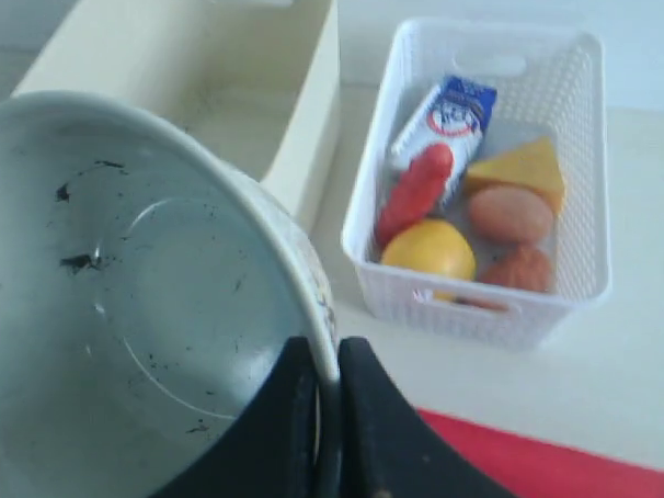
Between the bowl seen at (139, 346) and point (537, 247), what's closest to the camera? Reply in plain English.
Answer: The bowl seen at (139, 346), by the look of it.
Depth reading at point (318, 238), in inches? No need to be exact. Reply in plain English.
Answer: Somewhere near 17in.
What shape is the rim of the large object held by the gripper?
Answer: Its rim is round.
camera distance: point (76, 298) less than point (180, 83)? True or false?
Answer: True
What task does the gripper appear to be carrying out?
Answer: Holding or moving a dish
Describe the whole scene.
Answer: Dark gripper fingers hold a large, pale round dish with dark marks on it, which fills much of the left side. To the right, a white plastic basket holds a blue-and-white carton and several food-like items in red, yellow, orange and brown. A cream-coloured open container sits at the upper left, and something red lies along the bottom edge of the pale surface.
Work out how far point (0, 406) is from the camera's viewpoint. I need it in inches. No need to be exact. Reply in plain English.
Answer: Point (0, 406) sits about 6in away.
